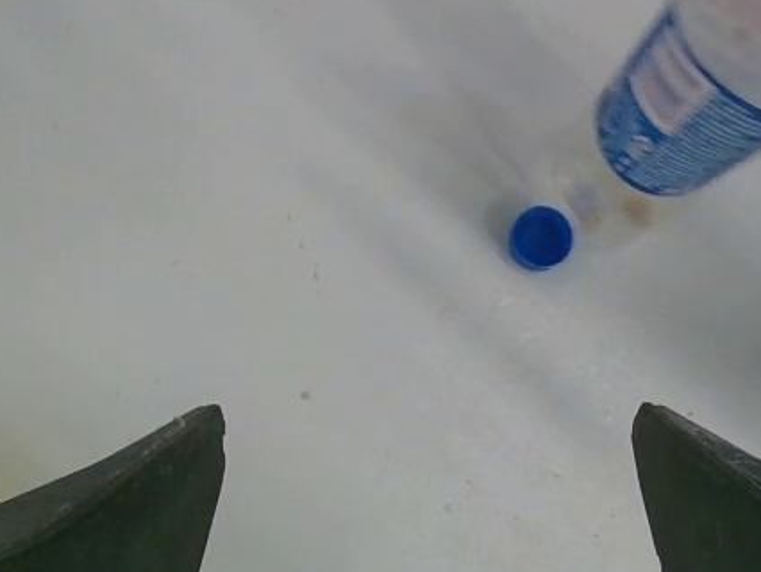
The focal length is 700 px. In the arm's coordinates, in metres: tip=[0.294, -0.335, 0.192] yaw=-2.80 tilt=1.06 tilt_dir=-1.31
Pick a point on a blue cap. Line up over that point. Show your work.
Blue cap: pixel (543, 231)
Spot straight below the gripper: (379, 443)
Error right in the image ≈ 0.079 m
Error up in the image ≈ 0.102 m
Image right, in the arm's axes = (cos(yaw), sin(yaw)) = (cos(-2.80), sin(-2.80)) = (-0.942, -0.335)
Image up, in the arm's axes = (-sin(yaw), cos(yaw)) = (0.335, -0.942)
Move = error right × image right + error up × image up = 0.079 × (-0.942, -0.335) + 0.102 × (0.335, -0.942) = (-0.040, -0.123) m
Target = tip + move = (0.294, -0.335) + (-0.040, -0.123) = (0.254, -0.458) m
Distance to move = √((-0.040)² + (-0.123)²) = 0.129 m
Lined up already (within 0.02 m)? 0.129 ≥ 0.02, so no
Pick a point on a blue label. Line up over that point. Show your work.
Blue label: pixel (674, 127)
Spot straight below the gripper: (379, 443)
Error right in the image ≈ 0.094 m
Error up in the image ≈ 0.104 m
Image right, in the arm's axes = (cos(yaw), sin(yaw)) = (cos(-2.80), sin(-2.80)) = (-0.942, -0.335)
Image up, in the arm's axes = (-sin(yaw), cos(yaw)) = (0.335, -0.942)
Move = error right × image right + error up × image up = 0.094 × (-0.942, -0.335) + 0.104 × (0.335, -0.942) = (-0.054, -0.129) m
Target = tip + move = (0.294, -0.335) + (-0.054, -0.129) = (0.240, -0.464) m
Distance to move = √((-0.054)² + (-0.129)²) = 0.140 m
Lined up already (within 0.02 m)? 0.140 ≥ 0.02, so no
